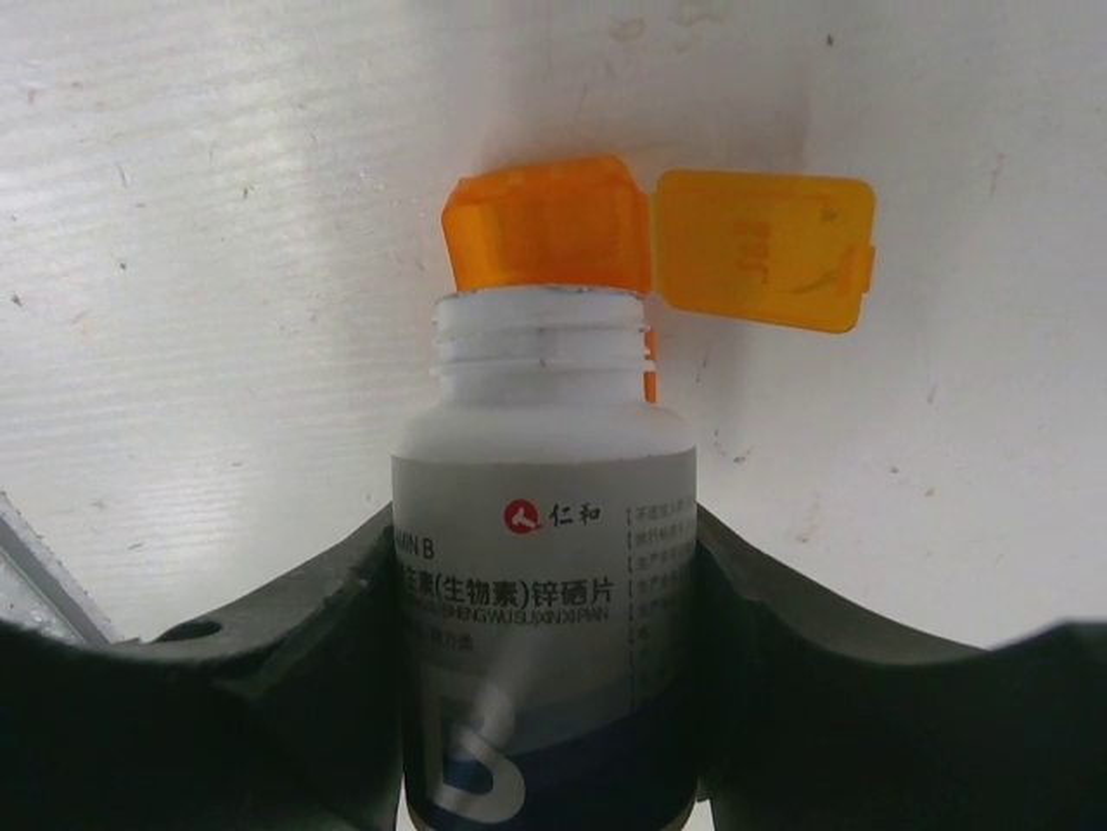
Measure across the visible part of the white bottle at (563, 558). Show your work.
True size ~ 4.5 cm
Edge pixels: (398, 558), (692, 558)
Size in the image = 692 - 398 = 294 px
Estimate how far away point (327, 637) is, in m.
0.074
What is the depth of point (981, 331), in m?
0.171
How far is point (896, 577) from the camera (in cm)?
22.6
